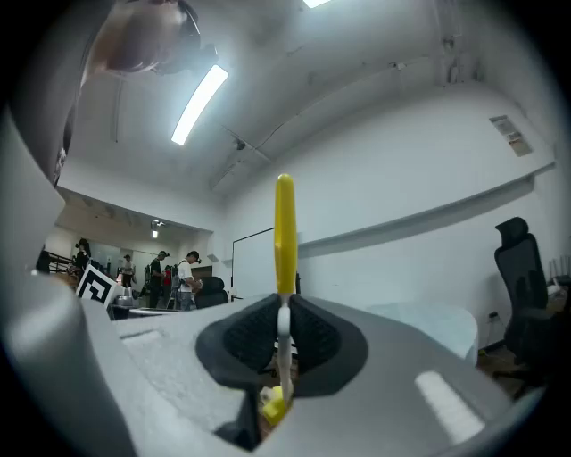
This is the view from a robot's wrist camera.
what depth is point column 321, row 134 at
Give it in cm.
195.0 centimetres.

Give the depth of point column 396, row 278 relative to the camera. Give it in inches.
43.1 inches.

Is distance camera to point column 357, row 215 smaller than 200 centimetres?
Yes.

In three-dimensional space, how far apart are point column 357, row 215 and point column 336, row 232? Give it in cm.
29.6 centimetres.

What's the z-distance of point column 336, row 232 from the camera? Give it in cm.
147.7 centimetres.

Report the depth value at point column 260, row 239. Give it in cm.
196.4 centimetres.

